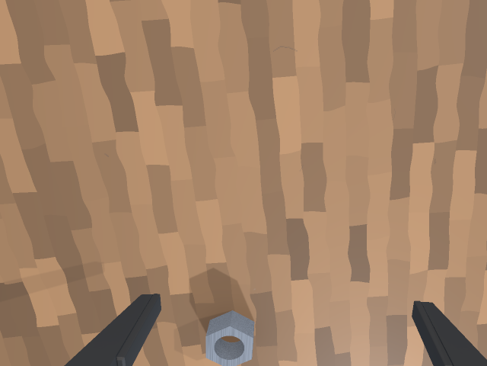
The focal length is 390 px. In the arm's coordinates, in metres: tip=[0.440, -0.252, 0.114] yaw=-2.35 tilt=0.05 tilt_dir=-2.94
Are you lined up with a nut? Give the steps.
Nut: pixel (227, 348)
Spot straight below the gripper: (283, 199)
Offset right in the picture ≈ -0.032 m
Offset up in the picture ≈ -0.092 m
Picture right, in the arm's axes = (cos(yaw), sin(yaw)) = (cos(-2.35), sin(-2.35)) = (-0.703, -0.711)
Picture up, in the arm's axes = (-sin(yaw), cos(yaw)) = (0.711, -0.703)
Move = offset right · picture right + offset up · picture up = -0.032 · (-0.703, -0.711) + (-0.092) · (0.711, -0.703) = (-0.043, 0.087) m
New position = tip + move = (0.440, -0.252) + (-0.043, 0.087) = (0.397, -0.165) m
Distance to move = √((-0.043)² + 0.087²) = 0.097 m
Lined up (within 0.02 m)? 0.097 ≥ 0.02, so no
